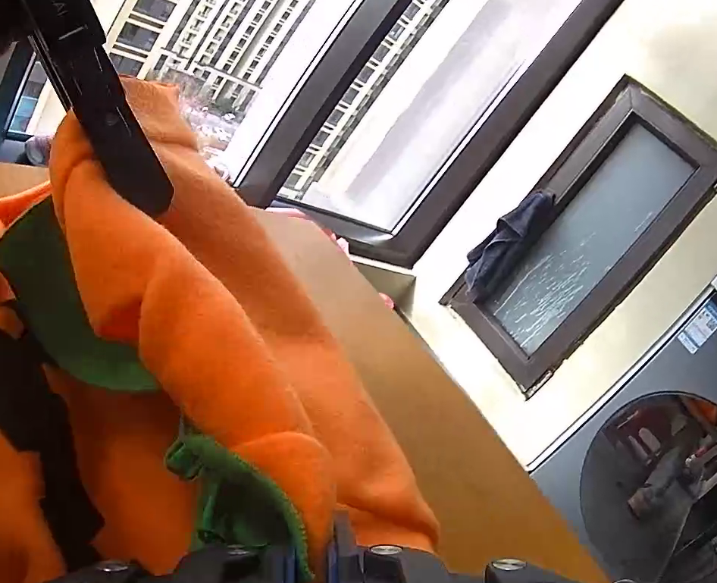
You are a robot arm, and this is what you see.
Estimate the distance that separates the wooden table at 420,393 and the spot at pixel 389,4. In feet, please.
3.3ft
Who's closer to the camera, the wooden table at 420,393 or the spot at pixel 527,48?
the wooden table at 420,393
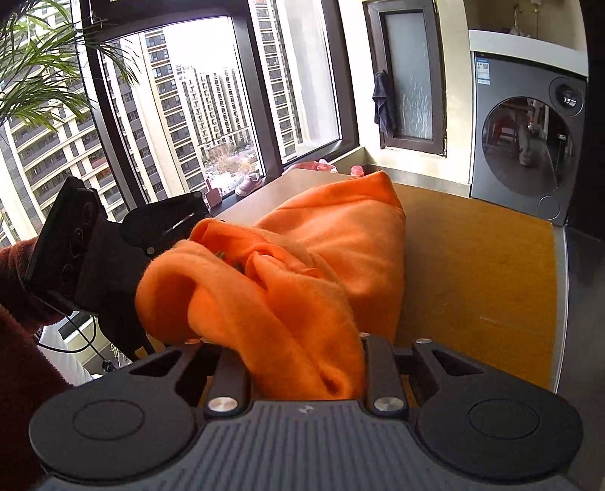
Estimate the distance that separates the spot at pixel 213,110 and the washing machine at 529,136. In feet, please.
4.9ft
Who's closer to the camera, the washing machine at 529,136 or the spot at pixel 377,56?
the washing machine at 529,136
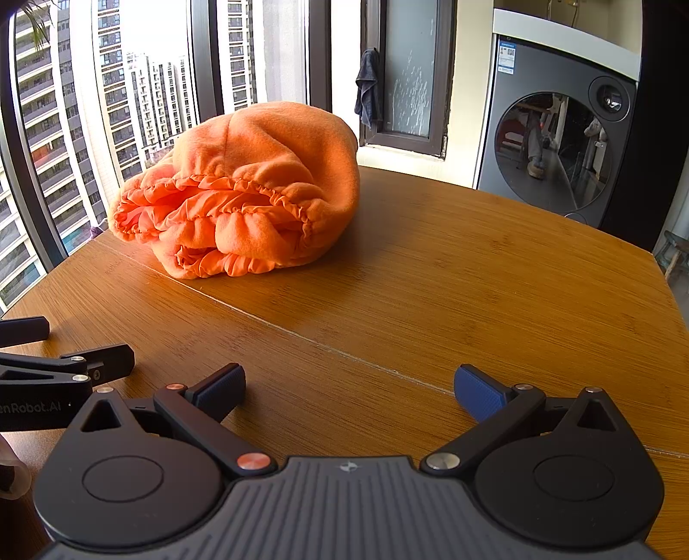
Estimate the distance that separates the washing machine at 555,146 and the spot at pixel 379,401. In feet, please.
4.4ft
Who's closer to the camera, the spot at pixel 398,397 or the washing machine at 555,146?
the spot at pixel 398,397
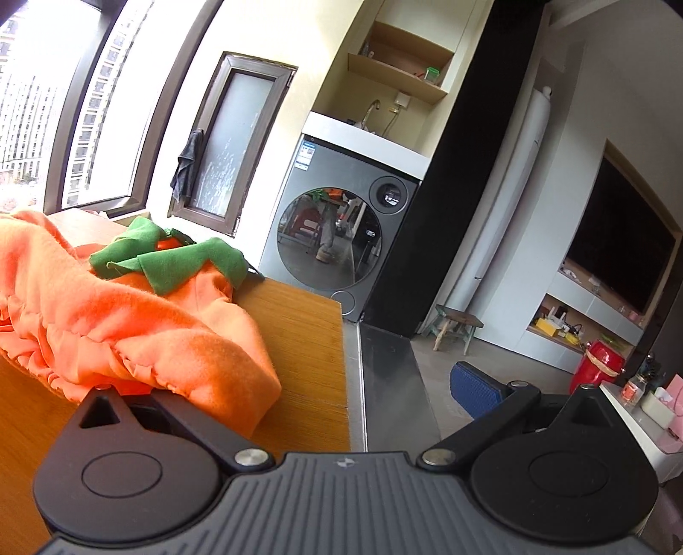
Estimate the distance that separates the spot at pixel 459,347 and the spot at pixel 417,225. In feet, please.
2.6ft
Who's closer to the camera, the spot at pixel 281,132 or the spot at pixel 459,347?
the spot at pixel 281,132
